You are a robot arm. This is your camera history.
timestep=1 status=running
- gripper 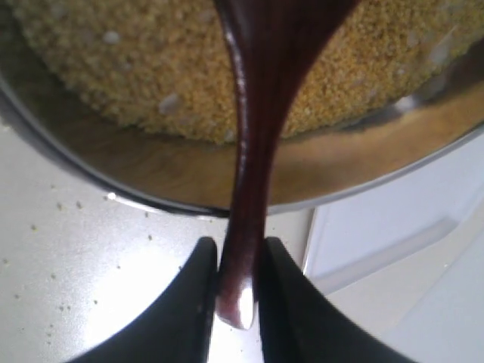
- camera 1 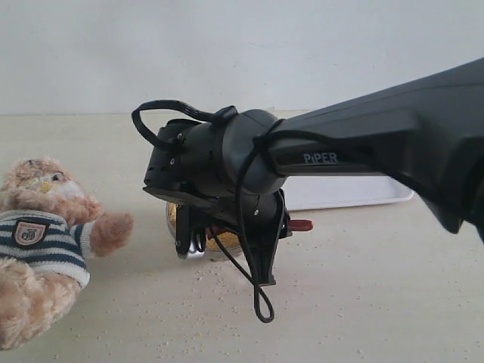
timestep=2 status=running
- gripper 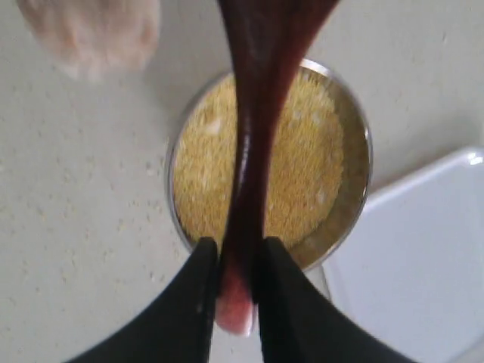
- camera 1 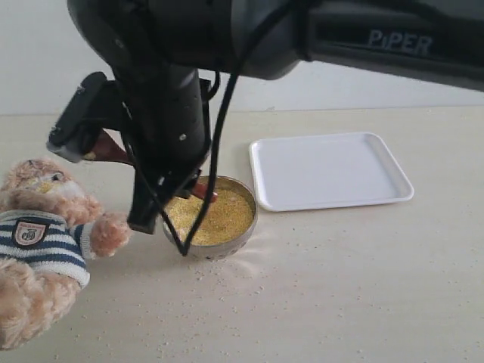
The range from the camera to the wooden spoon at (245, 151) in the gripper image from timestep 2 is one hundred three millimetres.
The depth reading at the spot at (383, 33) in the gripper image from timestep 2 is three hundred millimetres.
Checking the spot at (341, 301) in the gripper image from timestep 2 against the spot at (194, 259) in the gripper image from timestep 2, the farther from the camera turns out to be the spot at (341, 301) in the gripper image from timestep 2.
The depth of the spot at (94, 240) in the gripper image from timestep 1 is one hundred seventy-five millimetres.
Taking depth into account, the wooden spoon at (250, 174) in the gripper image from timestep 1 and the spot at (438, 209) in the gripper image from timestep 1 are three hundred fifteen millimetres apart.
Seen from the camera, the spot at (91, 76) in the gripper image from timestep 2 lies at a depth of two hundred thirty-eight millimetres.
